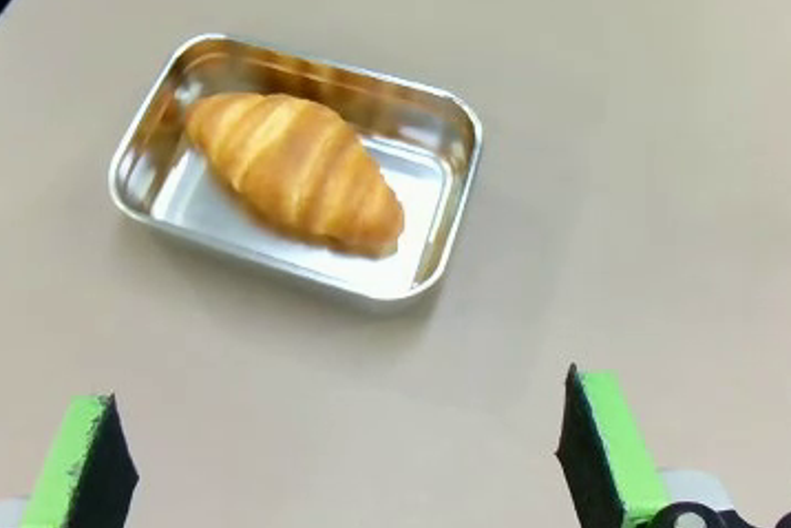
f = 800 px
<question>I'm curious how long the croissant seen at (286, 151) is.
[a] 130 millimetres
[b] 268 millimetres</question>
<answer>a</answer>
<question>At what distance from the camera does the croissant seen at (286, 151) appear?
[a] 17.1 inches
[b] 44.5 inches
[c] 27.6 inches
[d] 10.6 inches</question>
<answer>a</answer>
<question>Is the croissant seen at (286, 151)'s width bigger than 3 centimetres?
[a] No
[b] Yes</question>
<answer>b</answer>
